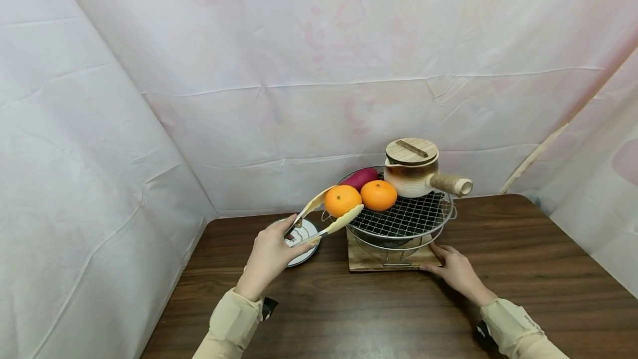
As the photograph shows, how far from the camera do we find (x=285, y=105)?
1.615 feet

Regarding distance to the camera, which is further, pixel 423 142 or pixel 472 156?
pixel 472 156

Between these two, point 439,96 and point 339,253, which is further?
point 339,253

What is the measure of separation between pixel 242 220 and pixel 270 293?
0.333 m

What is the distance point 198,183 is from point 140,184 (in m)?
0.155

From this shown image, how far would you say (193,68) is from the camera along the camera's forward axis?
1.426 ft

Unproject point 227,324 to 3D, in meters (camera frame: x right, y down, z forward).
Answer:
(-0.125, 0.218, 0.311)

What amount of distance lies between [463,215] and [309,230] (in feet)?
1.459

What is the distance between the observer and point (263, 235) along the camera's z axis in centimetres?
39.0

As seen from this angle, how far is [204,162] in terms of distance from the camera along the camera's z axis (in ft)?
1.932

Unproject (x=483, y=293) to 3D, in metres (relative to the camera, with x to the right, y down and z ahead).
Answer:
(0.292, 0.228, 0.415)

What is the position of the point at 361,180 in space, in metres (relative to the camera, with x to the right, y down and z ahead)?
(0.092, 0.004, 0.524)

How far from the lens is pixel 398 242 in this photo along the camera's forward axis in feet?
1.801

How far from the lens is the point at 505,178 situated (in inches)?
25.48

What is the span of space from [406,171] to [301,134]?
25.2cm

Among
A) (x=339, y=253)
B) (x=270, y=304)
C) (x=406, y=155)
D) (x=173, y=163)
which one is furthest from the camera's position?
(x=339, y=253)

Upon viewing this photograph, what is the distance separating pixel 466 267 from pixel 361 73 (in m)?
0.470

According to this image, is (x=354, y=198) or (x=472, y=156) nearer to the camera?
(x=354, y=198)

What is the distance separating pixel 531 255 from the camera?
53.9 cm

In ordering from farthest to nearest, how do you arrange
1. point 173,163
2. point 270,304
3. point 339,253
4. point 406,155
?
1. point 339,253
2. point 173,163
3. point 406,155
4. point 270,304

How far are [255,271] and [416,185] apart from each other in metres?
0.353

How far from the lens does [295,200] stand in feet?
2.334

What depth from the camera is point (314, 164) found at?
0.608 metres
